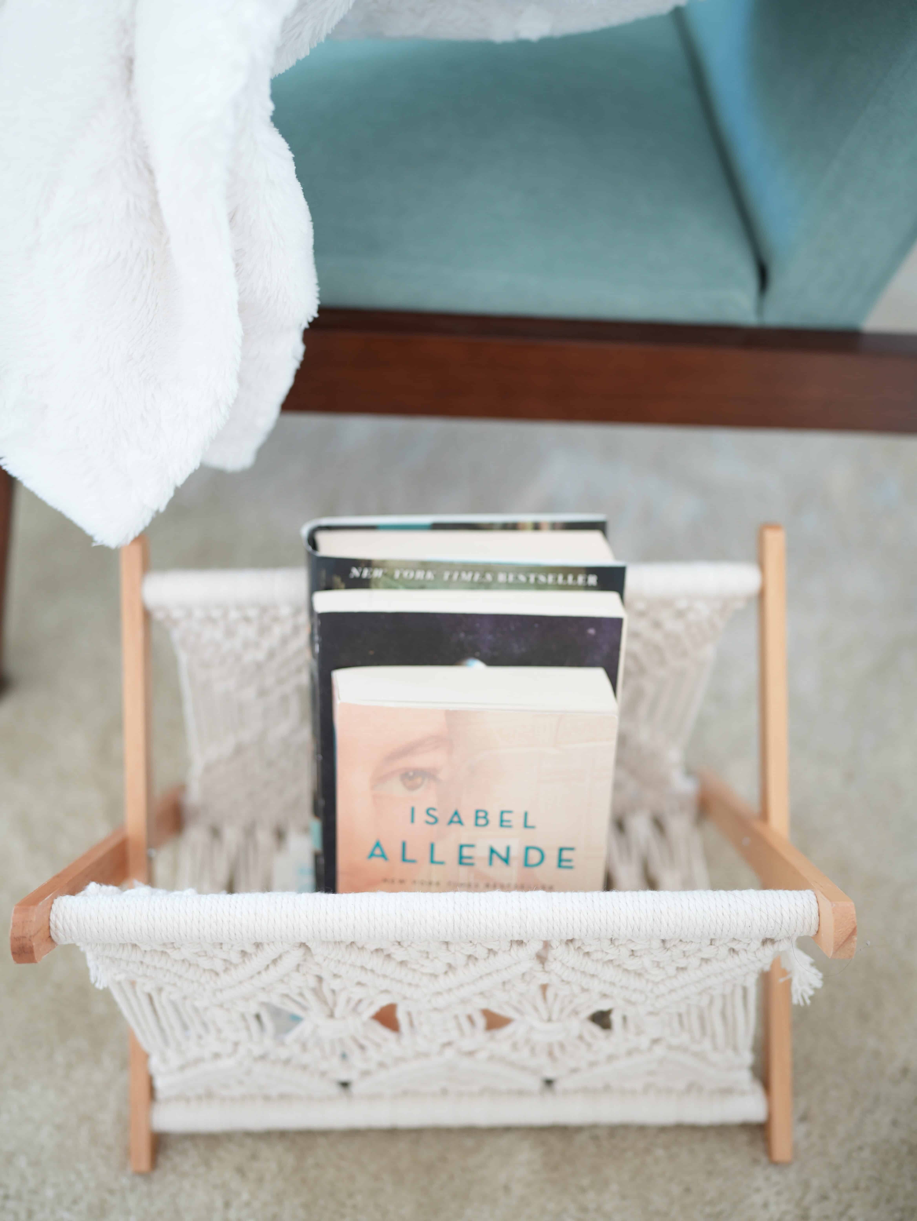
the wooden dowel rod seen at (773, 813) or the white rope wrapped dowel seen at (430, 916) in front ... The white rope wrapped dowel.
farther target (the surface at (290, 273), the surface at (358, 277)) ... The surface at (358, 277).
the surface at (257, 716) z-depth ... 30.2 inches.
